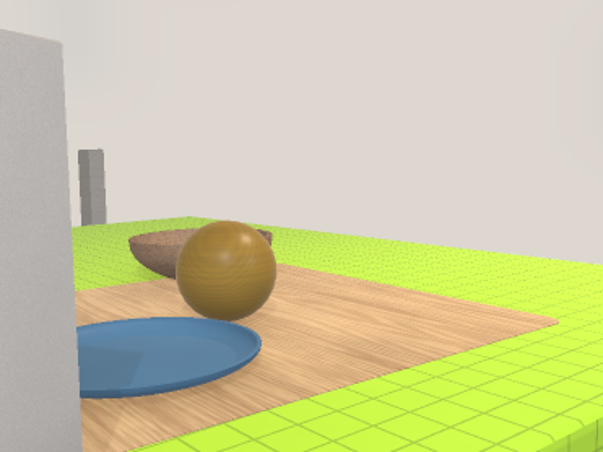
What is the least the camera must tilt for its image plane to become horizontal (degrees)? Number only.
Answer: 84
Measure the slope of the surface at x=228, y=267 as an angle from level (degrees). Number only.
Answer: 77
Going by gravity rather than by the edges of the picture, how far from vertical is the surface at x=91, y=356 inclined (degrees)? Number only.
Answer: 90
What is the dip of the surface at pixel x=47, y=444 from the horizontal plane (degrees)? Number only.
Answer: 90
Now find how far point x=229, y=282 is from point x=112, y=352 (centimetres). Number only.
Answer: 8
